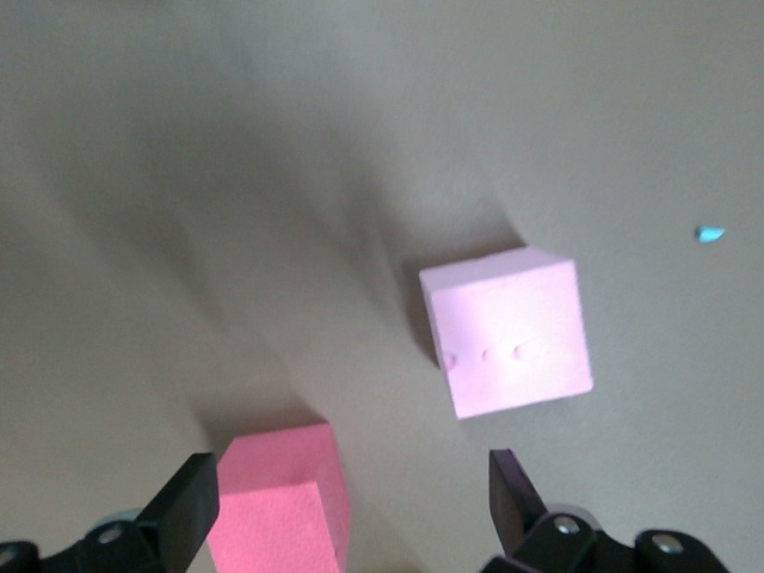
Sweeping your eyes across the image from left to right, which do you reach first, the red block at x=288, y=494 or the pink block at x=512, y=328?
the red block

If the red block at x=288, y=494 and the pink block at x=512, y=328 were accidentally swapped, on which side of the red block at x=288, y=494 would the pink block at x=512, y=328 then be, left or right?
left

